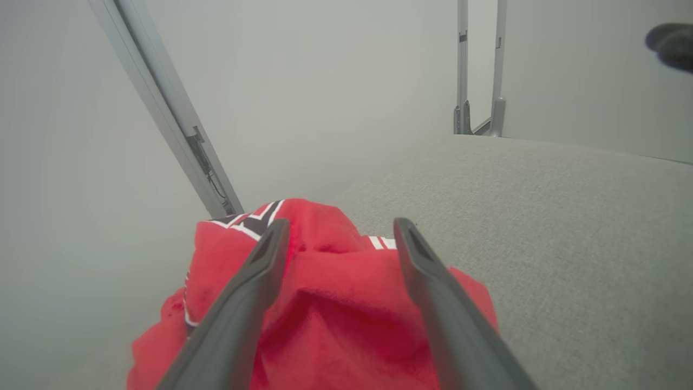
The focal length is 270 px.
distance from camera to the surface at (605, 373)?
17.0 centimeters
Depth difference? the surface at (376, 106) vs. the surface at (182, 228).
26.8 centimeters
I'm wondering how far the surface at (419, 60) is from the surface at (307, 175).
55.7 centimeters
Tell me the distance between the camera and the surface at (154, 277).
53.1 centimeters
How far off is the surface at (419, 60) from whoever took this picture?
87.8 centimeters
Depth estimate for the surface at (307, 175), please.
72.3 centimeters
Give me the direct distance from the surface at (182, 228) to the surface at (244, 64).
36.5 centimeters
